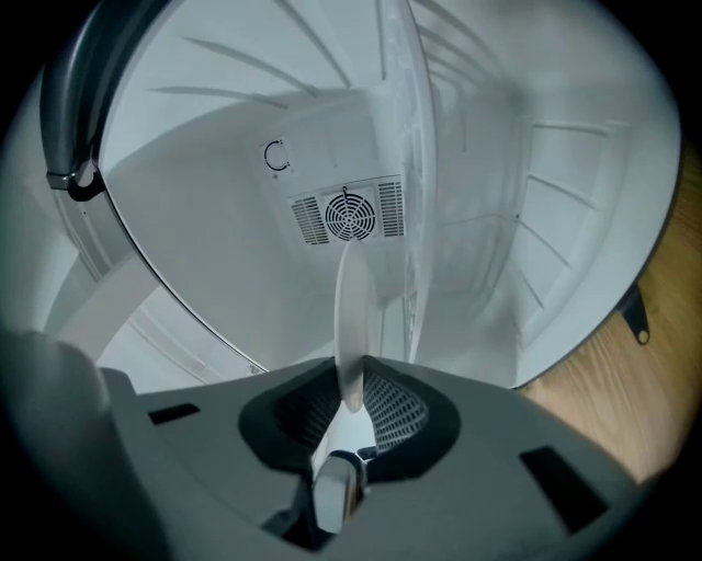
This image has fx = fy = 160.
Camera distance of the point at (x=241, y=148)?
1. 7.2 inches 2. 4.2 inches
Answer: 1
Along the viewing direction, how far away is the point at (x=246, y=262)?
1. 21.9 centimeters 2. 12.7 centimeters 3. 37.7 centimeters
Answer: 1
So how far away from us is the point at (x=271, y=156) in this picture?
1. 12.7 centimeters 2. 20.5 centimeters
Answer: 2
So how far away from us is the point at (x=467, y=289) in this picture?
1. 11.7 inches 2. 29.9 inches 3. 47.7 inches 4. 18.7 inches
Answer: 1
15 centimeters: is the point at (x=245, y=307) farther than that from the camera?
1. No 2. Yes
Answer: 2
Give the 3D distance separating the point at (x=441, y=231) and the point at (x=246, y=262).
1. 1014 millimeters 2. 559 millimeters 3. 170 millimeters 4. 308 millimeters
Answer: 4
